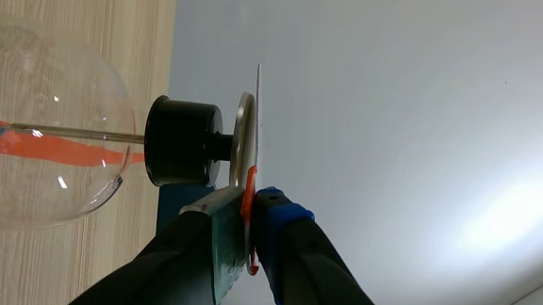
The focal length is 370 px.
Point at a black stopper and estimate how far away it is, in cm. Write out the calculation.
Position in the image: (185, 143)
Edge pixels: (188, 103), (188, 184)
Size in pixels = 184 - 103 = 81 px
Real size ≈ 3.4 cm
Depth = focal length · real size / size in pixels = 370 · 3.4 / 81 = 15.5 cm
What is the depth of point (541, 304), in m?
2.235
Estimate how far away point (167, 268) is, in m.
0.079
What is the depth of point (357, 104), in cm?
122.4
